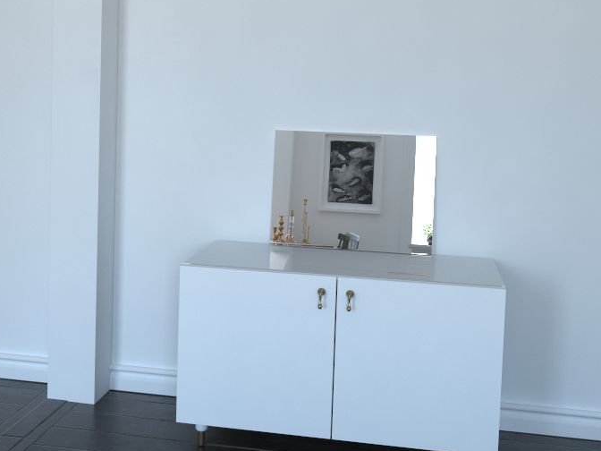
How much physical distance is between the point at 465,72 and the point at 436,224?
654 millimetres

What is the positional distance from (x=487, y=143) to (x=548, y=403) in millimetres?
1125

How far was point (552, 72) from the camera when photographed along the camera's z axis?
3.24 m

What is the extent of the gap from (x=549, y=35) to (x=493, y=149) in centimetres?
52

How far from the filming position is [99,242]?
347 cm

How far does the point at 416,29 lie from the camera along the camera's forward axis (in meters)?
3.30

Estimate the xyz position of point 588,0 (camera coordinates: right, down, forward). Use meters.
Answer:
(1.18, -0.92, 3.18)

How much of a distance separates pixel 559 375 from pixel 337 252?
4829 millimetres

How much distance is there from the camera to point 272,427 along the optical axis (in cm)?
306

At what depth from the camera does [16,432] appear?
10.6 feet

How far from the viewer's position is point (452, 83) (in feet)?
10.9

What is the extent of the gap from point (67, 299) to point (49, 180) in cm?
57

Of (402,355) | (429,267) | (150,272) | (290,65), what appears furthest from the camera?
(429,267)

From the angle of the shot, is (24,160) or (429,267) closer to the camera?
(24,160)

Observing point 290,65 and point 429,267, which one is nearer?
point 290,65

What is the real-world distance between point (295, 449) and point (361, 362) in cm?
51

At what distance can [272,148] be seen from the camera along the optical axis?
347cm

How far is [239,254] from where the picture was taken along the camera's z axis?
24.3ft

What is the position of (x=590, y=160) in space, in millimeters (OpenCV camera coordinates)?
(1195, -270, 3279)

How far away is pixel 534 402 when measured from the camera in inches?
137

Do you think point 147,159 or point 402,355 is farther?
point 147,159

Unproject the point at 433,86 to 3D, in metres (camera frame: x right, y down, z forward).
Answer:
(0.56, -0.59, 3.32)

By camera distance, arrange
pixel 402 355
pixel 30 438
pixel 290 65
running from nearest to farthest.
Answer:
pixel 402 355 < pixel 30 438 < pixel 290 65
